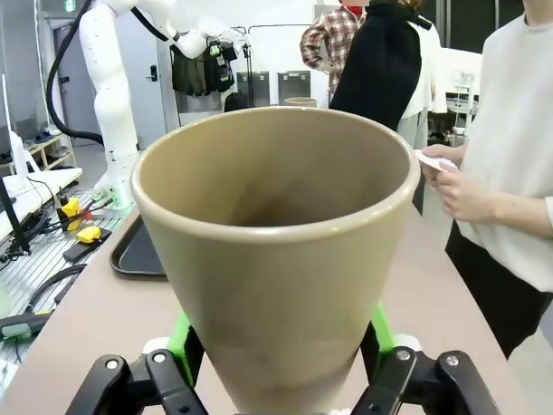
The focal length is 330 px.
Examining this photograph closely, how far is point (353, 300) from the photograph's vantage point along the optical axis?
7.7 cm

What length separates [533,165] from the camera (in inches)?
16.47

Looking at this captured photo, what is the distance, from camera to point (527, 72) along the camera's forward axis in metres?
0.407

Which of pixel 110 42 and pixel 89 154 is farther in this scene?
pixel 89 154

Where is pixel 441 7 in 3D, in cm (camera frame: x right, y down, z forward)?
(236.7, -288.6, 365.9)

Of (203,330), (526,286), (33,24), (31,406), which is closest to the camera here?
(203,330)

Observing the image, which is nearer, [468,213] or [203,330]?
[203,330]

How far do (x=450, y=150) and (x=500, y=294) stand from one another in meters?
0.302

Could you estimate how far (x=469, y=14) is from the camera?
354.8cm

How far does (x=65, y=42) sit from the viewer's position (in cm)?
74.1

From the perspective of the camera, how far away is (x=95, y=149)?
430.1 centimetres

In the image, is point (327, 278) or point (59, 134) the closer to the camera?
point (327, 278)

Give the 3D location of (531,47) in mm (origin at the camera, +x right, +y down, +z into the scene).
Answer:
(440, -279, 388)

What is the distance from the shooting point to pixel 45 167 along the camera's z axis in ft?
8.855

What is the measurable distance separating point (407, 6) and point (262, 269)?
6.993 ft

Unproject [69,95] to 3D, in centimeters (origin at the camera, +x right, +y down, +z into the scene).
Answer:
(-309.4, -169.1, 400.2)

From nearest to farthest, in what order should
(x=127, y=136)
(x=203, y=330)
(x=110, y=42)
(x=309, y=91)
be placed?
(x=203, y=330) → (x=110, y=42) → (x=127, y=136) → (x=309, y=91)

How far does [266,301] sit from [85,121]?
5204 millimetres

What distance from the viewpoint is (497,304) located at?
0.522m

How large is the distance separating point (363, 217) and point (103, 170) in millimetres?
3969

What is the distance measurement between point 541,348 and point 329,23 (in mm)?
2305

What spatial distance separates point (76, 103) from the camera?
4.075 metres

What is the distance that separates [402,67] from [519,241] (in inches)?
56.71
